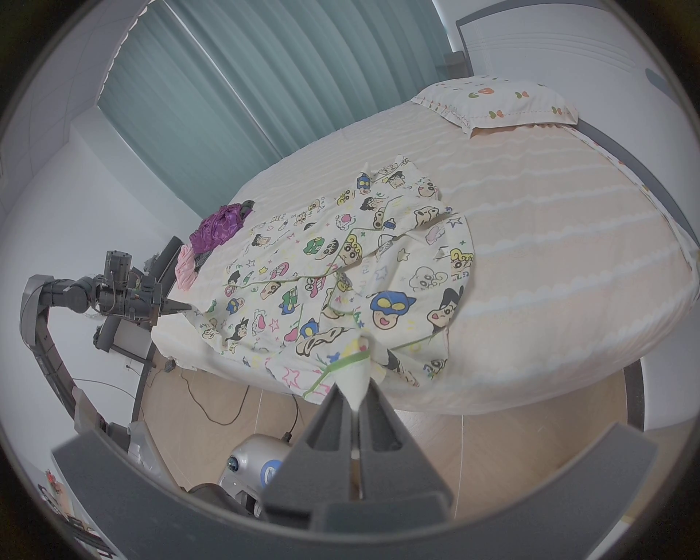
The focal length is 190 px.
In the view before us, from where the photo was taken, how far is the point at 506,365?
14.5 centimetres

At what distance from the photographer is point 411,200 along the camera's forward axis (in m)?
0.277

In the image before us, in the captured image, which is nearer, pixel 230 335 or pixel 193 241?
pixel 230 335

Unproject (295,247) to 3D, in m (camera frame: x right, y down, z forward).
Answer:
(-0.119, -0.073, 0.406)

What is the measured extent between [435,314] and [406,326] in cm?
3.4

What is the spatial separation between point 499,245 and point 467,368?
0.160m

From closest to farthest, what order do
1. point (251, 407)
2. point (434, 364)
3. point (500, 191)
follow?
1. point (434, 364)
2. point (500, 191)
3. point (251, 407)

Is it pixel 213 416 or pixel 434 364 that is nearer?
pixel 434 364

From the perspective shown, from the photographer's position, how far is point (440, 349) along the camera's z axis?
0.183m

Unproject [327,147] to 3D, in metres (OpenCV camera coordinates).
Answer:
(-0.116, -0.702, 0.869)

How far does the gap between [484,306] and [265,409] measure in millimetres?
894

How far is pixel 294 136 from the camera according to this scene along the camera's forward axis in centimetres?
136.0

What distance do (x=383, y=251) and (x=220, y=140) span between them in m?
2.120

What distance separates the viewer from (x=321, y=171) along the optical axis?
2.118 ft

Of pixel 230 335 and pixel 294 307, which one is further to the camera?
pixel 230 335

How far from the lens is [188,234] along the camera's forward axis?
2014mm

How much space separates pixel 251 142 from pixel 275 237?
5.327ft

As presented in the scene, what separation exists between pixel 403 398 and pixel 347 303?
13.7 centimetres

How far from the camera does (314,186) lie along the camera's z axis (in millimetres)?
581

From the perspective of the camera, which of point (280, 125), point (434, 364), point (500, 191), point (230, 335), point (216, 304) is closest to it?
point (434, 364)

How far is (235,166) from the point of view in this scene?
1574mm

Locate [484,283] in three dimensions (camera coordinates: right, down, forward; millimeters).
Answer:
(158, 3, 193)

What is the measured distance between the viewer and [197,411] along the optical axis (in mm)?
834
